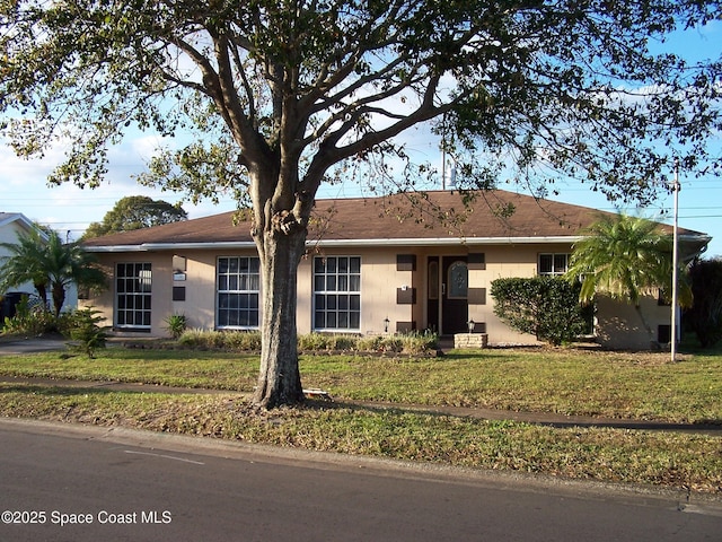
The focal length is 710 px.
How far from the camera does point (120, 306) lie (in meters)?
21.7

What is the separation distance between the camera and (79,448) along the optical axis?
8.12 metres

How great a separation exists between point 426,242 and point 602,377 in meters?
6.12

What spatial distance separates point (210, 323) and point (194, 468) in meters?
12.8

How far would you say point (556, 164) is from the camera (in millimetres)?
9281

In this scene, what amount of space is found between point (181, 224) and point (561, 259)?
12.5 meters

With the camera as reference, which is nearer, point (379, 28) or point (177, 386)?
point (379, 28)

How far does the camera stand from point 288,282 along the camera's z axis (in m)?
9.02

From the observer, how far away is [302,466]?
7.40 m

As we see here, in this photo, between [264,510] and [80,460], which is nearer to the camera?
[264,510]

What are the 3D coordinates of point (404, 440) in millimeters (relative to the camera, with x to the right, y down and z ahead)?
(485, 1894, 7910)

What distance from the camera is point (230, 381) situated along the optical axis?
12.3 m

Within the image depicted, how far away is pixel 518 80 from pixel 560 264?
9.91 metres

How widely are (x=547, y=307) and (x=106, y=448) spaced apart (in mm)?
11089

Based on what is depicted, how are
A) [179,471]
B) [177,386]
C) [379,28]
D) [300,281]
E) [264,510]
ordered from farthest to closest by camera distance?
[300,281]
[177,386]
[379,28]
[179,471]
[264,510]

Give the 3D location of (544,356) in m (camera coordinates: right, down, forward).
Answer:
(3.96, 1.84, 15.33)

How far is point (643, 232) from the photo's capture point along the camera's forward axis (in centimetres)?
1568

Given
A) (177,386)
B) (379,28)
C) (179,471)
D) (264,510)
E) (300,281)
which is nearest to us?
(264,510)

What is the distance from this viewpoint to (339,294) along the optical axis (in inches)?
739

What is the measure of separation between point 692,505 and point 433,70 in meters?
5.52

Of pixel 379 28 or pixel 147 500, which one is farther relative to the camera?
pixel 379 28

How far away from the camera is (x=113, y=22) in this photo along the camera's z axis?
8.03 meters

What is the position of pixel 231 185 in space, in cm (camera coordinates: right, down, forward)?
(-202, -133, 1111)
